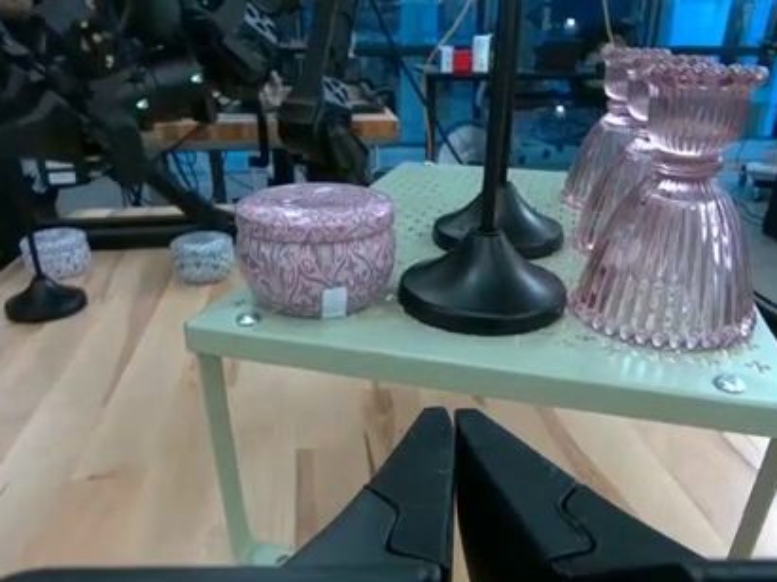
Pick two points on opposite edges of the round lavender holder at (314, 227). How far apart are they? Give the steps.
Real size ≈ 5.9 cm
Edge pixels: (237, 251), (394, 251)
Size in pixels = 394 − 237 = 157 px
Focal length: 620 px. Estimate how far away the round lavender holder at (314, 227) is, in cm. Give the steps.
Depth = focal length × real size ÷ size in pixels = 620 × 5.9 ÷ 157 = 23.3 cm
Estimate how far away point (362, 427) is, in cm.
40.9
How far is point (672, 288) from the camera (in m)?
0.21
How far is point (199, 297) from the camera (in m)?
0.59
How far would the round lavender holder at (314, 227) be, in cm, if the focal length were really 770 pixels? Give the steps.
Depth = focal length × real size ÷ size in pixels = 770 × 5.9 ÷ 157 = 28.9 cm
